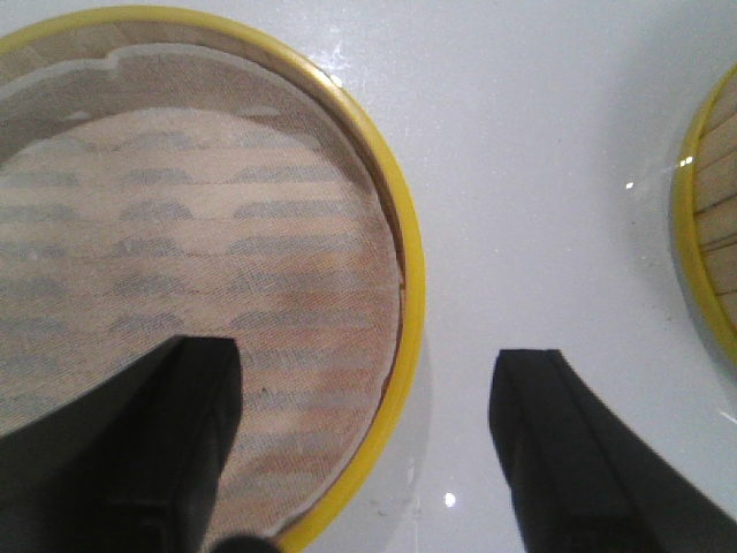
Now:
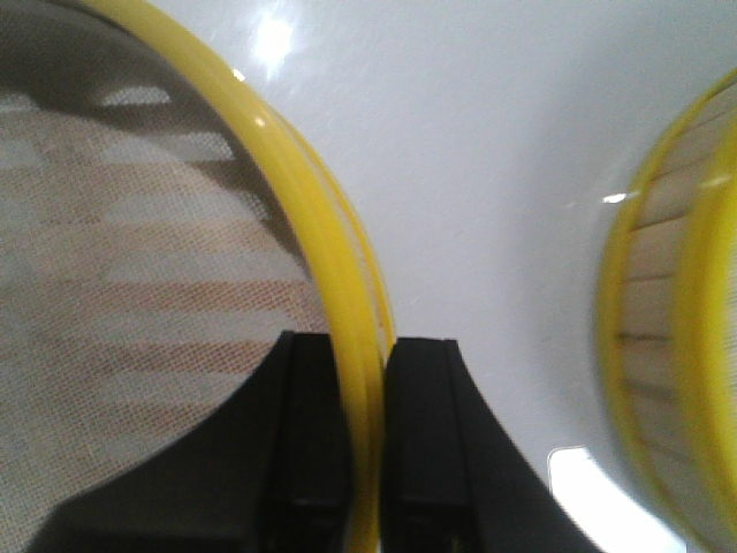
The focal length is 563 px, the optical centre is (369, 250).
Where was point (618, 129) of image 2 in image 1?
[697, 68]
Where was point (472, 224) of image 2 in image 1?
[576, 132]
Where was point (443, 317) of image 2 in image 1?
[549, 201]
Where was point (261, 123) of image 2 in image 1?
moved
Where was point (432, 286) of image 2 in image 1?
[541, 177]
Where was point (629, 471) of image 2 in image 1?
[697, 332]
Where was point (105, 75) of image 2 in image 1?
out of view
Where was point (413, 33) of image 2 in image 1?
out of view
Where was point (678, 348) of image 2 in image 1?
out of view
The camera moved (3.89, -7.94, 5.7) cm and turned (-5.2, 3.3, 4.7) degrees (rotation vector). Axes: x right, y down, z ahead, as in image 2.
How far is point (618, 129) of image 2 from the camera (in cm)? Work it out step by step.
Match in image 1: (697, 68)
Lens distortion: small
Without the rotation = (697, 68) rotated by (5.2, -3.3, -4.7) degrees = (648, -9)
Disparity in y = -9 - 129 = -138 px
Pixels from centre = -9 - 250 = -259 px
Depth = (focal length * move down - pixels from centre * move ahead) / disparity = (563 * (-7.94) - (-259) * 5.7) / (-138) = (-4470.22 - (-1476.3)) / (-138) = -2993.92 / (-138) = 21.7 cm
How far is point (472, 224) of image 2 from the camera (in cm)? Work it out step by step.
Match in image 1: (576, 132)
Lens distortion: small
Without the rotation = (576, 132) rotated by (5.2, -3.3, -4.7) degrees = (532, 65)
Disparity in y = 65 - 224 = -159 px
Pixels from centre = 65 - 250 = -185 px
Depth = (focal length * move down - pixels from centre * move ahead) / disparity = (563 * (-7.94) - (-185) * 5.7) / (-159) = (-4470.22 - (-1054.5)) / (-159) = -3415.72 / (-159) = 21.5 cm
